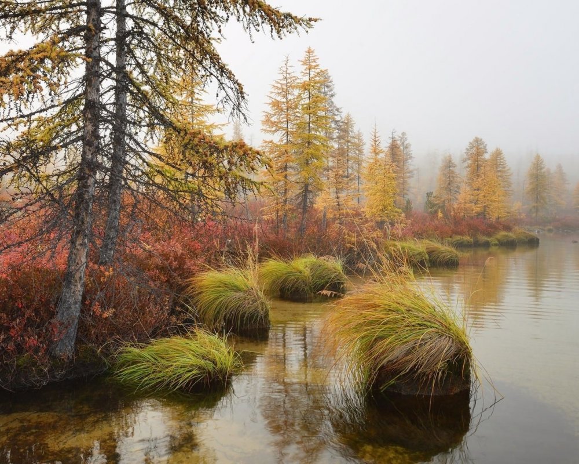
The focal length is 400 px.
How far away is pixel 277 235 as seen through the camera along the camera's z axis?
14711 mm

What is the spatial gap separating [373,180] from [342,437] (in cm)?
2539

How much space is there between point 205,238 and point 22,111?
5887 mm

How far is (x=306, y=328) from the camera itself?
7.82 m

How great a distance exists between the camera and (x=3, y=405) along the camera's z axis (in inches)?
174

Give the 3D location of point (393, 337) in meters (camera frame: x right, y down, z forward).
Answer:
(1.24, 1.26, 4.75)

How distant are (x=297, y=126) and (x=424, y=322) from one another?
16.9 m

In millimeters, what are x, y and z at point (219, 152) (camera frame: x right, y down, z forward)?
(-939, -1072, 5367)

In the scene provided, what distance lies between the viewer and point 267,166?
19.1 ft

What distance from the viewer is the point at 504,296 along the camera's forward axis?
11.2 m

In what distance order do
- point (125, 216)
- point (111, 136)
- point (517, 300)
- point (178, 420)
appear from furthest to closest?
point (517, 300) > point (125, 216) > point (111, 136) > point (178, 420)

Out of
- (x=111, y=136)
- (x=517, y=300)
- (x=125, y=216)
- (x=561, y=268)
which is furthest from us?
(x=561, y=268)

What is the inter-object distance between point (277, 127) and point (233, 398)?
17613mm

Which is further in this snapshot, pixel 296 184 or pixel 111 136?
pixel 296 184

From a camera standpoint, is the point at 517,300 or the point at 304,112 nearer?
the point at 517,300

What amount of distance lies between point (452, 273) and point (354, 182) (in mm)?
33632

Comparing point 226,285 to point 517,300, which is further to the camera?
point 517,300

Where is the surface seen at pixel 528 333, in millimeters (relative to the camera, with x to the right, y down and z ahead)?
(4539, 1931, 7578)

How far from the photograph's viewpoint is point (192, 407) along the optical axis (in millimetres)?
4609

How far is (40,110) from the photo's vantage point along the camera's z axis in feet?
15.2

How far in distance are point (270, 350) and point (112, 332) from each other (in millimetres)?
2465

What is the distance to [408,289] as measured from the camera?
5293 millimetres

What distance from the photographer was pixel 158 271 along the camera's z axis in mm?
7324
